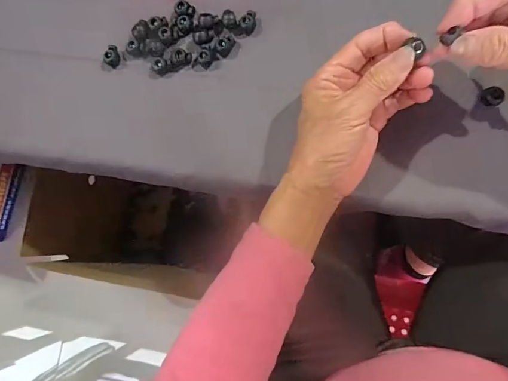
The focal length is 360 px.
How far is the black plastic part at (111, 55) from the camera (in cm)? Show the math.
Opposite edges: (113, 44), (113, 69)
Actual span: about 2.3 cm
Span in pixels = 69 - 44 = 25 px
Depth = focal length * actual span / span in pixels = 360 * 2.3 / 25 = 33.1 cm
